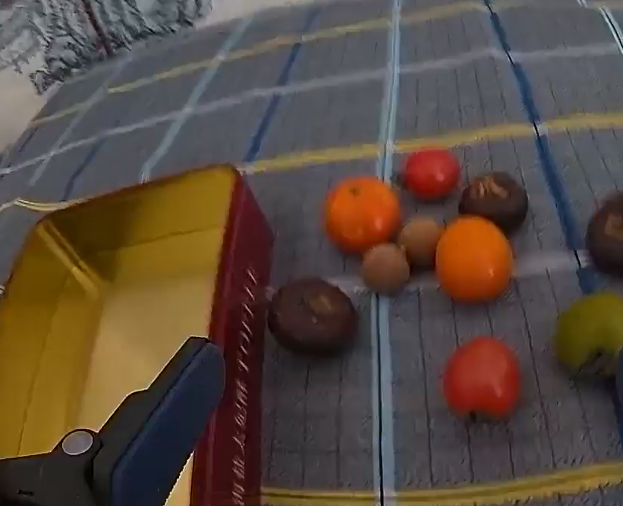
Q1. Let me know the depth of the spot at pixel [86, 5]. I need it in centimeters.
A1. 67.5 centimeters

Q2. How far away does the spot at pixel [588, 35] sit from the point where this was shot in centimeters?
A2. 32.4 centimeters

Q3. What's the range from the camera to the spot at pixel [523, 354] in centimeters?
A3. 18.8 centimeters

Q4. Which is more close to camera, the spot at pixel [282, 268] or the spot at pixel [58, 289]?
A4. The spot at pixel [282, 268]

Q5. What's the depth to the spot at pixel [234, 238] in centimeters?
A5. 23.0 centimeters

